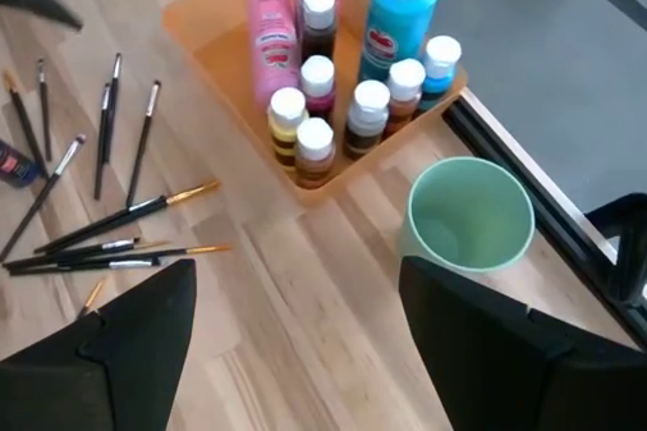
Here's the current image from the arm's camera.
If the arm picks up the paintbrush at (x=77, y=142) and sets it down on the pink bottle at (x=274, y=46), is its sideways motion in the image rightward? Yes
Suppose the picture is rotated 180 degrees. Which side of the gripper would the paintbrush then be on, left or right? Right
Suppose you tipped the photo onto its side so its top edge faced right. Which of the paintbrush or the pink bottle at (x=274, y=46) would sit nearer the right edge? The pink bottle
If the items were listed from top to bottom as they appear in the image, would the paintbrush come before the pink bottle at (x=274, y=46)? No
